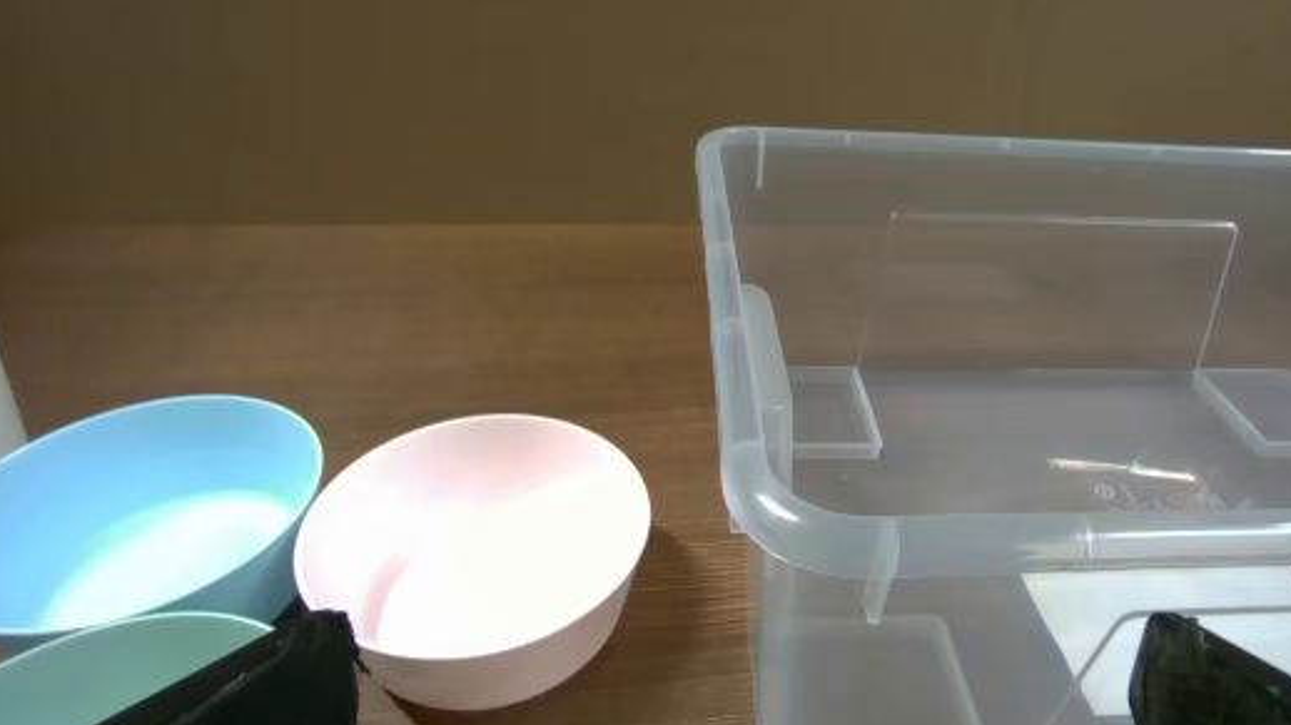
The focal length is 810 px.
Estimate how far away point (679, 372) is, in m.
0.449
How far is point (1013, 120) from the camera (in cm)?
61.1
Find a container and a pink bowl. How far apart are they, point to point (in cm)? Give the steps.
Container: pixel (1132, 377), depth ≈ 46.3 cm
Pink bowl: pixel (474, 534), depth ≈ 33.0 cm
Offset in the image plane ≈ 33.8 cm
Depth offset = 46.3 - 33.0 = 13.3 cm
Straight-line distance = √(offset in the image plane² + depth offset²) = √(33.8² + 13.3²) = 36.3 cm
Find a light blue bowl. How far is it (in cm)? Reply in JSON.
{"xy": [130, 516], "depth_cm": 32.8}
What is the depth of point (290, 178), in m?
0.565
